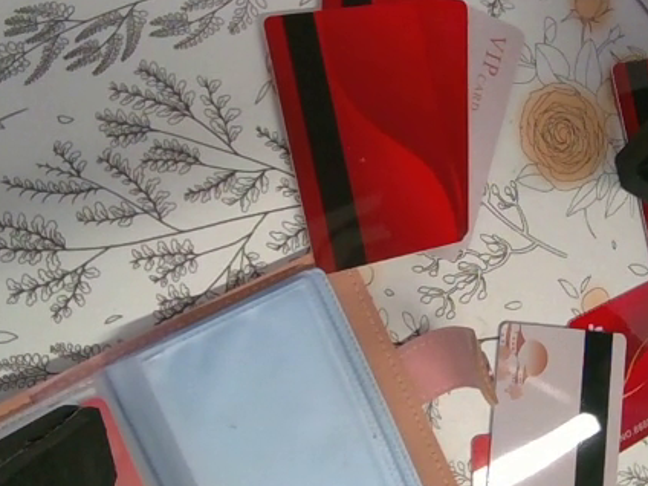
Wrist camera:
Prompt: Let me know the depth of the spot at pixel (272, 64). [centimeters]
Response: Around 21.4 cm.

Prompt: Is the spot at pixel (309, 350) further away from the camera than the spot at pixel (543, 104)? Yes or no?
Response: no

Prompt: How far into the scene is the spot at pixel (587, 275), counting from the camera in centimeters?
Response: Approximately 24.2 cm.

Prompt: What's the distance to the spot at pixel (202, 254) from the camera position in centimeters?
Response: Its depth is about 21.0 cm.

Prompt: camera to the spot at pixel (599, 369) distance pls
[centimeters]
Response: That's 24.1 cm.

